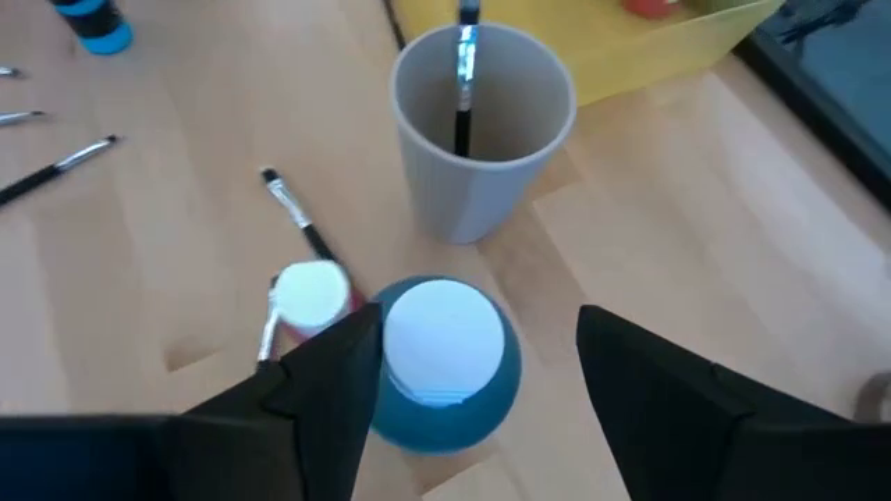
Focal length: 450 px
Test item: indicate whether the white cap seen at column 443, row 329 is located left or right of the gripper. Left
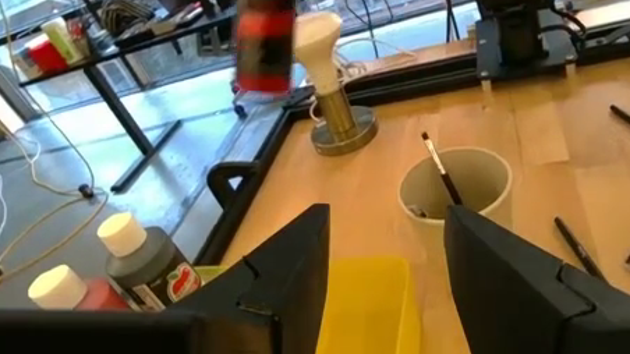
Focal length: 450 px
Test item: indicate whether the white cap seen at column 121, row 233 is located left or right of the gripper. Left
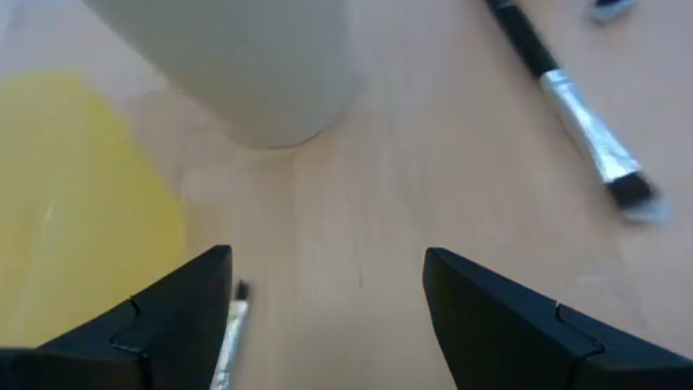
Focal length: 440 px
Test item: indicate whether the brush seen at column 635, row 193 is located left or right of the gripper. Right
